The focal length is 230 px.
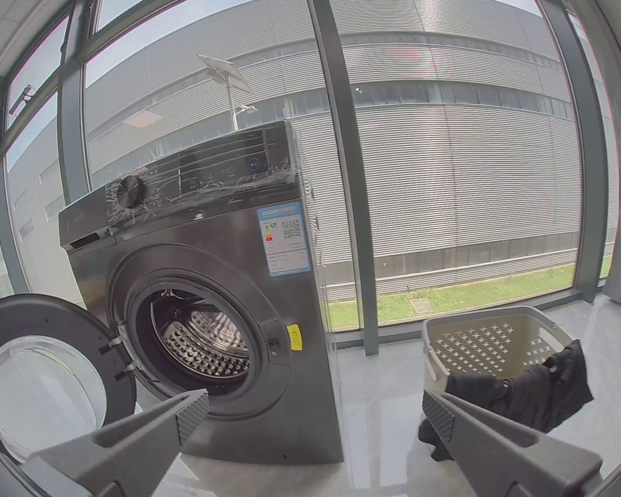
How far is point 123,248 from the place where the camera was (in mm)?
380

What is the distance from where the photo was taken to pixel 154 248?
378mm

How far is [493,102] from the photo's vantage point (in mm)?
828

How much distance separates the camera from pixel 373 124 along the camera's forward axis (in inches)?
35.52

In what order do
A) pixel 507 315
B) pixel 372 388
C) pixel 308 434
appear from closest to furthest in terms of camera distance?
1. pixel 308 434
2. pixel 507 315
3. pixel 372 388

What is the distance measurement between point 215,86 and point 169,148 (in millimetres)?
366

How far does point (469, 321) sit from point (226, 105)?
4.093ft

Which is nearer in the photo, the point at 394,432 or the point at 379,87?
the point at 394,432

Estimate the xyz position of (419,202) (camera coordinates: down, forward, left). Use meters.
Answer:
(-0.211, 0.962, -0.476)

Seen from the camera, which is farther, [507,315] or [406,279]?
[406,279]

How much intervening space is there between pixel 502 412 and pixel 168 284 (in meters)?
0.732

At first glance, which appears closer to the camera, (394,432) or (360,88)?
(394,432)

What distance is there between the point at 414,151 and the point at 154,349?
3.794 feet

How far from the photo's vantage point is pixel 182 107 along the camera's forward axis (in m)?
0.938

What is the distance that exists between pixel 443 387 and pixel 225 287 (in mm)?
481

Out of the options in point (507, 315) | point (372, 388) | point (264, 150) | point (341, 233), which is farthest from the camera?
point (341, 233)

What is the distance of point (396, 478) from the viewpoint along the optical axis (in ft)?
1.364

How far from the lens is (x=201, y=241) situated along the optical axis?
1.204ft

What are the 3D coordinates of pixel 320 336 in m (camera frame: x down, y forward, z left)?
(0.156, 0.393, -0.018)

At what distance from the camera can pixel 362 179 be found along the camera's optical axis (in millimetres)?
828

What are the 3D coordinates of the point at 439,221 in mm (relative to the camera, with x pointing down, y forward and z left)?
(-132, 975, -588)

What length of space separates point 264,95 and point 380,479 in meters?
1.430

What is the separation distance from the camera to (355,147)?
807 mm
